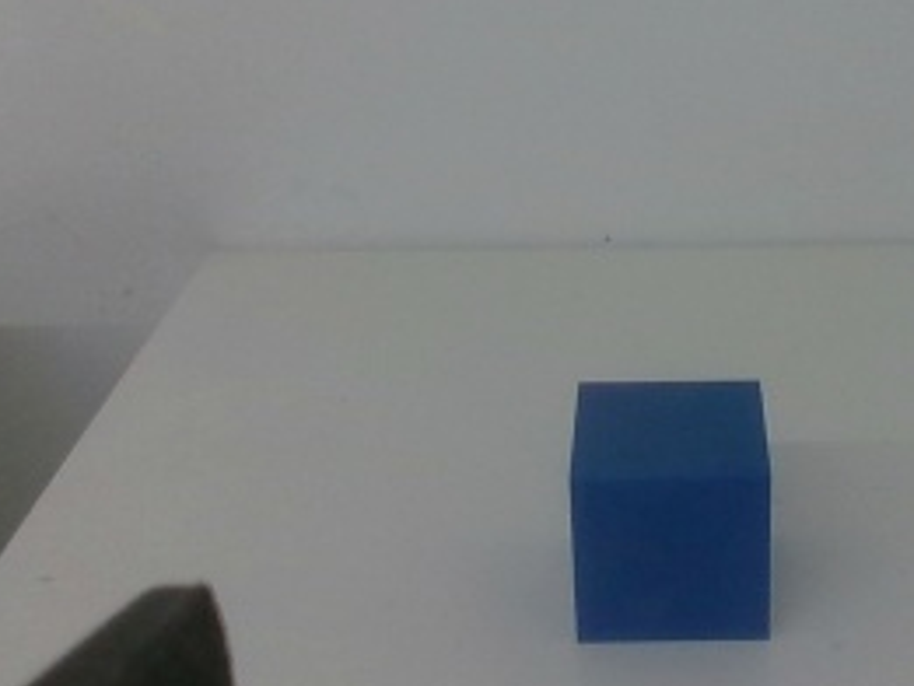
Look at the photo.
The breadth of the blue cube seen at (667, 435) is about 2.0in.
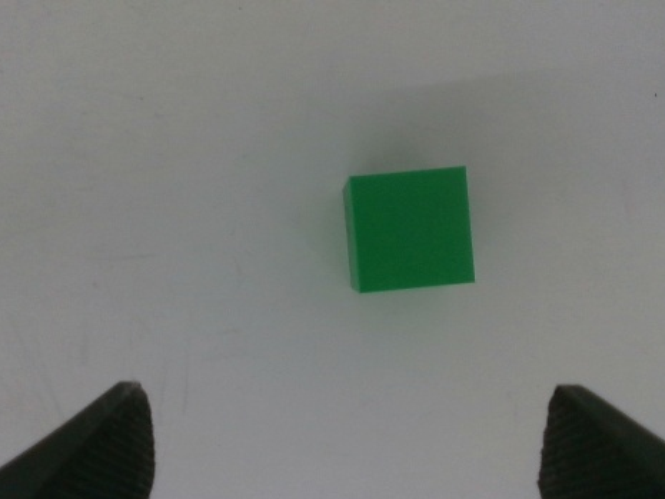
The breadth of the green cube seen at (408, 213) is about 2.0in.
